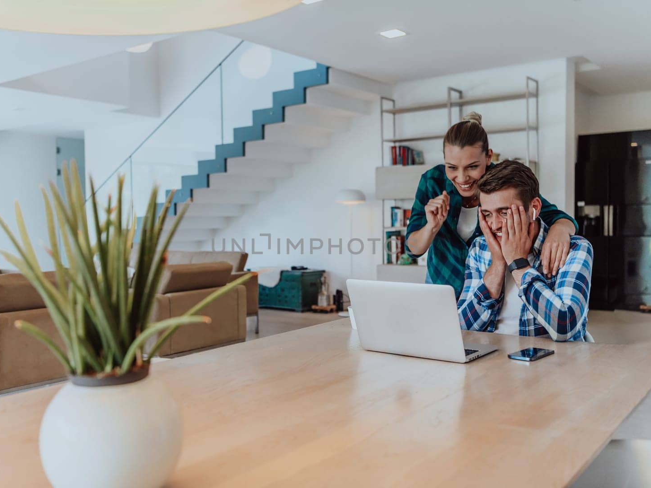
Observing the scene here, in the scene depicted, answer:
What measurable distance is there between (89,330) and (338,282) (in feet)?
25.0

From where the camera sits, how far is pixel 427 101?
7513 mm

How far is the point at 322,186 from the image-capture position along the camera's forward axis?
8.62 meters

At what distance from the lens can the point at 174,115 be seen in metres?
8.04

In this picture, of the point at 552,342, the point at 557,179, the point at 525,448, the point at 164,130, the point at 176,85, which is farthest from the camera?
the point at 176,85

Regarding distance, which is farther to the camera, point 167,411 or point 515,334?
point 515,334

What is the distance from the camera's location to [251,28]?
5.34 m

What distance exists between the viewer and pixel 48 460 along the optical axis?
2.65 ft

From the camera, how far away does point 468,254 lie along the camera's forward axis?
2364 millimetres

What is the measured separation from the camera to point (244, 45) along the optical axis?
24.4 feet

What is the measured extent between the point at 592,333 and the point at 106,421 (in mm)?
2827

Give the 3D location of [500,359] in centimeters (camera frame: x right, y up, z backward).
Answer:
(46, -30, -166)

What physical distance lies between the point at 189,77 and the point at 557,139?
5420 millimetres

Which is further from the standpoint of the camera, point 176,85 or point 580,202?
point 176,85

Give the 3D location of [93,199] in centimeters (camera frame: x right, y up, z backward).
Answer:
(-27, 5, -74)

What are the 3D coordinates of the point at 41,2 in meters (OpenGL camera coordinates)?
(-0.49, 0.42, -1.09)

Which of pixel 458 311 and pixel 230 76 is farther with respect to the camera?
pixel 230 76

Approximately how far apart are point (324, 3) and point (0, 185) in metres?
8.07

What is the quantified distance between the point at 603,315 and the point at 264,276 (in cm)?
410

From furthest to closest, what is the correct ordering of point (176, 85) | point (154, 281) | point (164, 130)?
1. point (176, 85)
2. point (164, 130)
3. point (154, 281)

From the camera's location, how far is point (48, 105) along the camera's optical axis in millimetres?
8235

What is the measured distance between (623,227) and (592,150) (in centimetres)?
98

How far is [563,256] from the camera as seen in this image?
1971 millimetres
